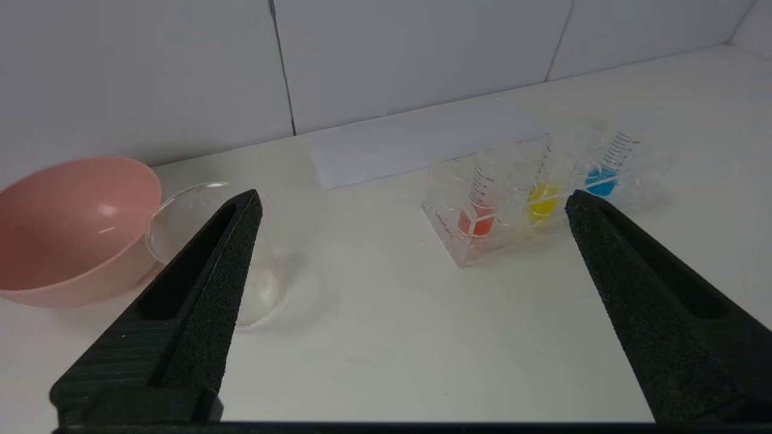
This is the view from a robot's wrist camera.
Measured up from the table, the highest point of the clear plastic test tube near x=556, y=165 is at 4.4 in.
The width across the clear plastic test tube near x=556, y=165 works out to 1.1 in.
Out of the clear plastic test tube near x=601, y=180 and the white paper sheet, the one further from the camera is the white paper sheet.
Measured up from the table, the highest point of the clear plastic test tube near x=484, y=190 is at 3.1 in.
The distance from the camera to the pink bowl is 14.6 in.
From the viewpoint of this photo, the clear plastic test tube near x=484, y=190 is 13.7 in away.
